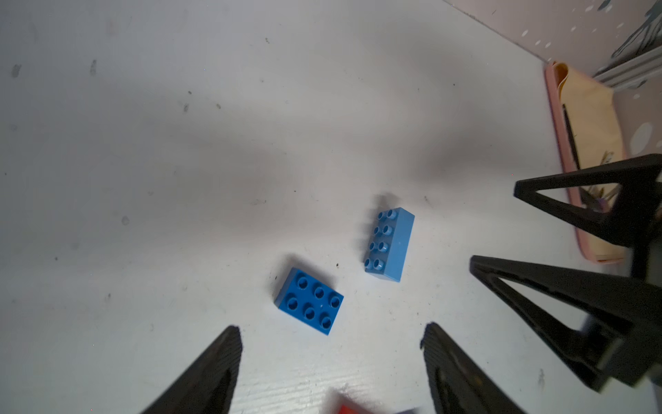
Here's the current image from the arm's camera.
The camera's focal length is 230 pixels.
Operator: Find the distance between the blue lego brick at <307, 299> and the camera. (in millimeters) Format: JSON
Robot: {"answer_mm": 186}
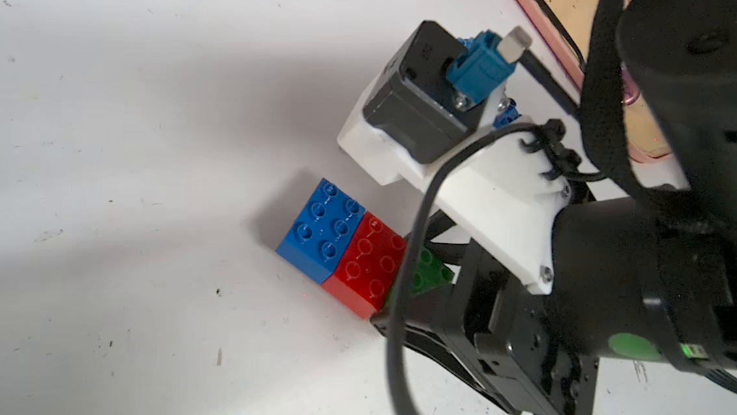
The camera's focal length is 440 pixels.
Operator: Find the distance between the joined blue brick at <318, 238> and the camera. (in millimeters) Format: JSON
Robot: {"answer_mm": 263}
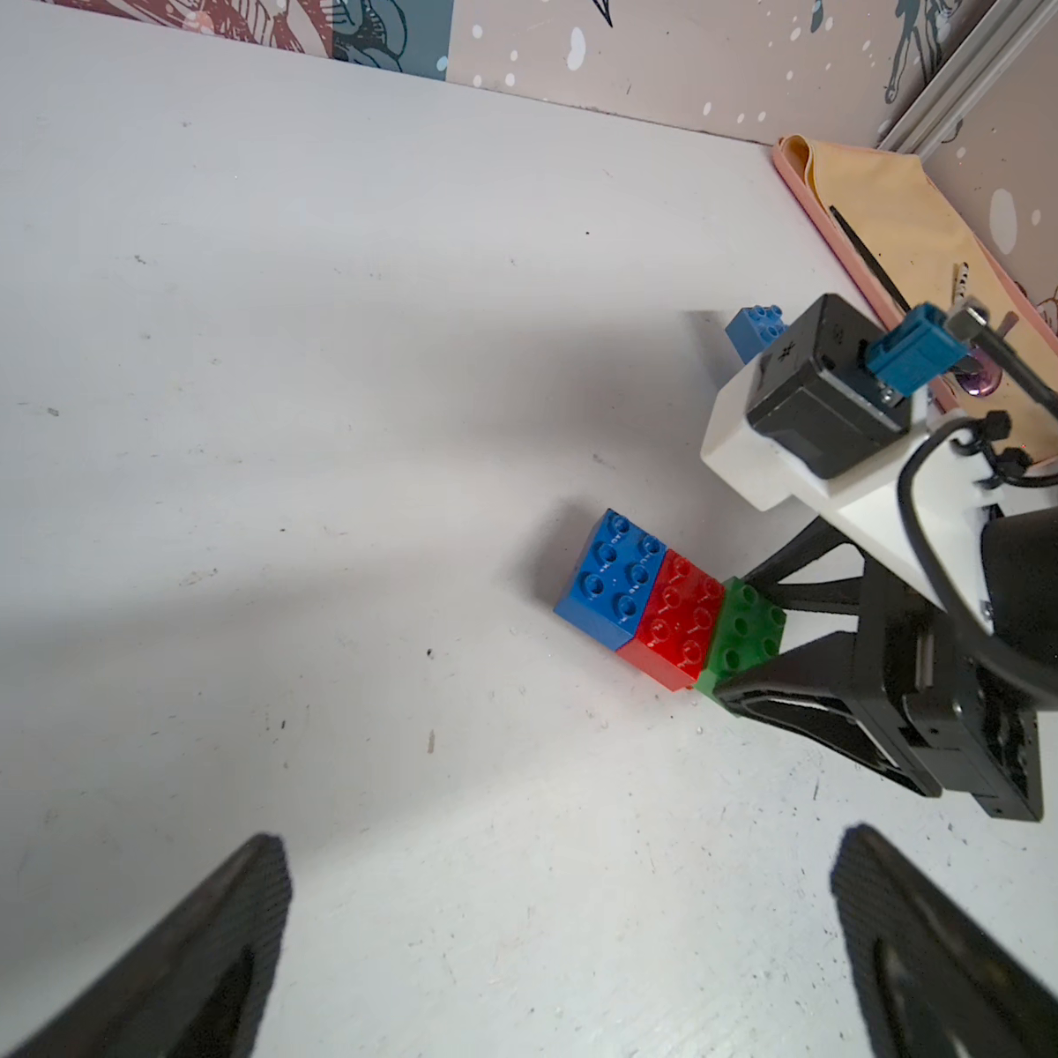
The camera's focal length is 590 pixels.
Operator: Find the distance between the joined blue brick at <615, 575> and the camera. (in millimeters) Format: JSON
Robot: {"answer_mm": 261}
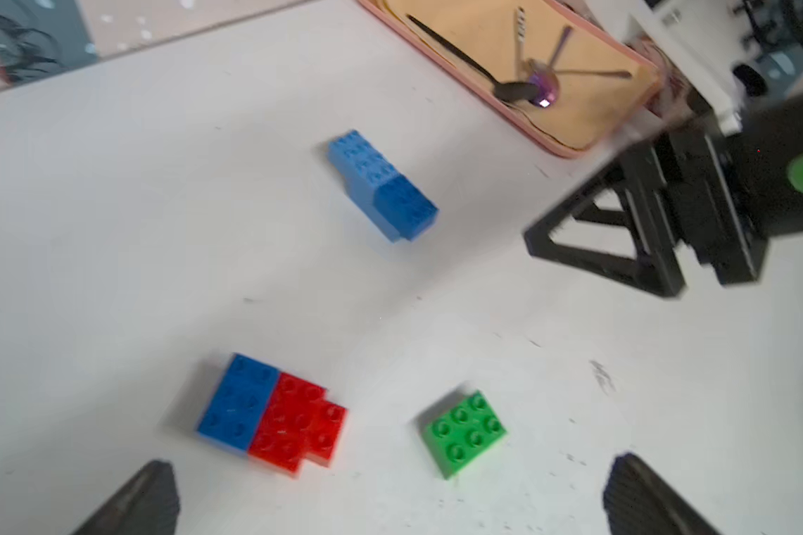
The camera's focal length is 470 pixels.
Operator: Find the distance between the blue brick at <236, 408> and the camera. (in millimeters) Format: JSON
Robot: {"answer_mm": 286}
